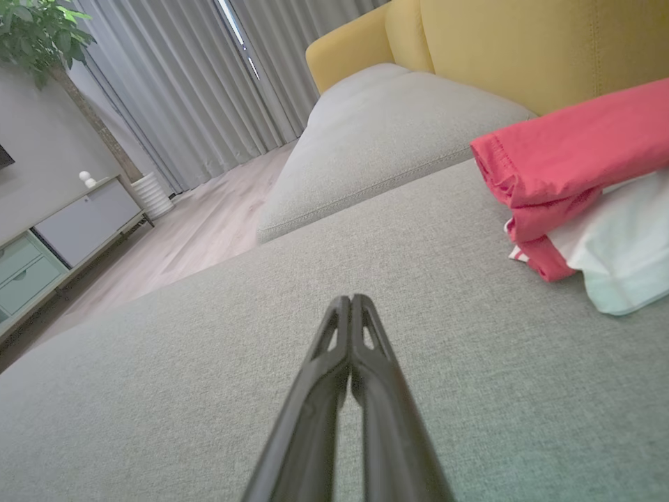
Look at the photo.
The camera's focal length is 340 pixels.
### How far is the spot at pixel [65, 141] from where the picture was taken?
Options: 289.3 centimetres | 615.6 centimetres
289.3 centimetres

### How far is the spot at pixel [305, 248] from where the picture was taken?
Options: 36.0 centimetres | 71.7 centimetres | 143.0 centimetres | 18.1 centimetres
36.0 centimetres

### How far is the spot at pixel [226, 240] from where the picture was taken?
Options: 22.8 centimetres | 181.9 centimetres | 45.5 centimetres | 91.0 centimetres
181.9 centimetres

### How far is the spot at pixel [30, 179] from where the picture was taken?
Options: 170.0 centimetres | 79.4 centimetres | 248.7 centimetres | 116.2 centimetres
248.7 centimetres

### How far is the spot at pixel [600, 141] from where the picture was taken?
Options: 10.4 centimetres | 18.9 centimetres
18.9 centimetres

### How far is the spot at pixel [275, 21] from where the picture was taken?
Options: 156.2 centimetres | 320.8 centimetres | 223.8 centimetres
320.8 centimetres

